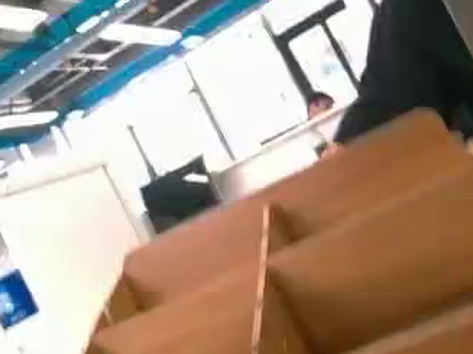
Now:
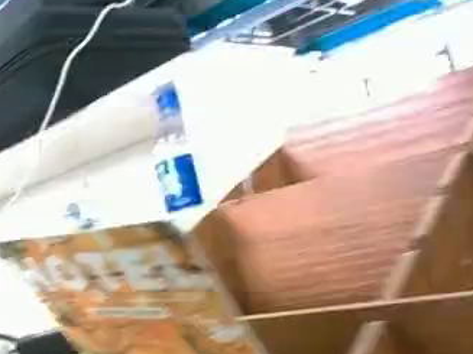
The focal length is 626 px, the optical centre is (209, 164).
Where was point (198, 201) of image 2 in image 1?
[33, 312]
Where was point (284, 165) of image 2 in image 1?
[133, 292]
